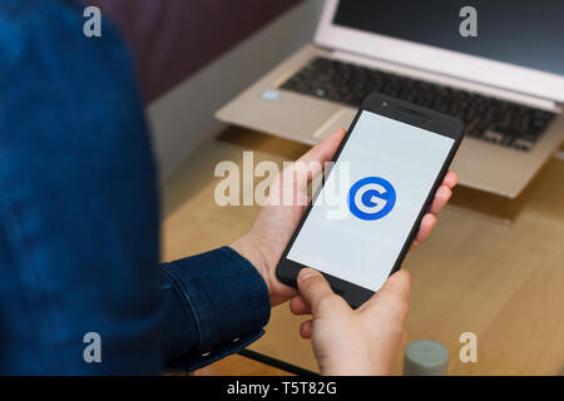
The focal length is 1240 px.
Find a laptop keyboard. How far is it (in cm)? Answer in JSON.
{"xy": [426, 95], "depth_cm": 110.0}
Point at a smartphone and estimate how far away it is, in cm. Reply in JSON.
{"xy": [374, 197], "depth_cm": 86.2}
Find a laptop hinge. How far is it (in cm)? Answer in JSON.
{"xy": [446, 80], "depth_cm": 112.5}
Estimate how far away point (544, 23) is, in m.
1.073
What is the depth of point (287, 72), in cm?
116.3
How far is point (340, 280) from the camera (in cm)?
84.5
